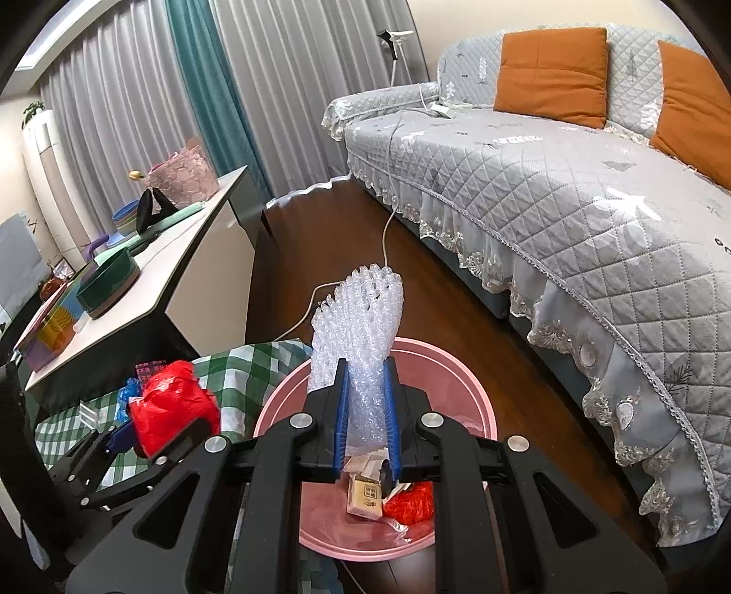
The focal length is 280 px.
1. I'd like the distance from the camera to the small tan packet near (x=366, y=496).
~35.7 centimetres
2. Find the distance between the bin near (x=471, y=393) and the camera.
~26.2 centimetres
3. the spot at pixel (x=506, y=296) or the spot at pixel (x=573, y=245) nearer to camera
the spot at pixel (x=573, y=245)
